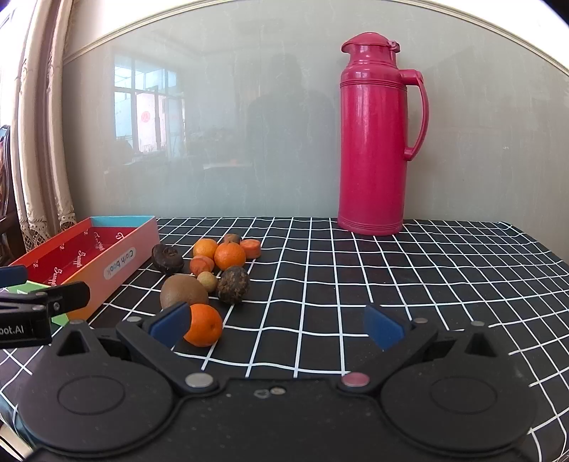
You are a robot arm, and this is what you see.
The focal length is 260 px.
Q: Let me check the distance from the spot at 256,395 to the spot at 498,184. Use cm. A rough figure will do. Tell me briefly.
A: It comes to 74 cm.
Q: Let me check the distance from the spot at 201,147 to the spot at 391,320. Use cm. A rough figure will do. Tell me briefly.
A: It comes to 57 cm.
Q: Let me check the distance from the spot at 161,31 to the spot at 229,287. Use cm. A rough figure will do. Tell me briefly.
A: It comes to 65 cm.
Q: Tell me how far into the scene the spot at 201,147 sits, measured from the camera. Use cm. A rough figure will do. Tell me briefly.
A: The camera is 56 cm from the spot at 201,147.
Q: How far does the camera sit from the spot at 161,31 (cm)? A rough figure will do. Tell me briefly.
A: Close to 46 cm.
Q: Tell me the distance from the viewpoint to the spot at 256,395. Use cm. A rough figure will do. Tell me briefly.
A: I'd say 5 cm.
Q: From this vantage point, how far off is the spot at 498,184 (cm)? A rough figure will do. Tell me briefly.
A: Its depth is about 49 cm.
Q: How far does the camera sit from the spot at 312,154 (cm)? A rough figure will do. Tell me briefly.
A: Looks like 54 cm.
